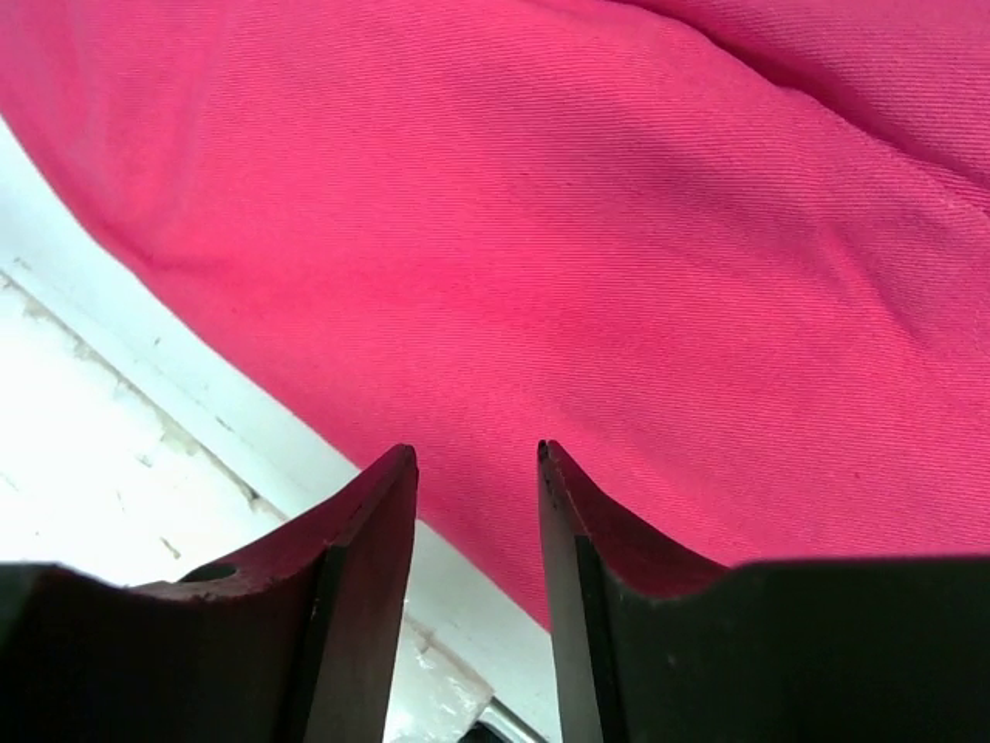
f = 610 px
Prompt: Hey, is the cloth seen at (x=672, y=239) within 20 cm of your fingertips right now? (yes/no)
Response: Yes.

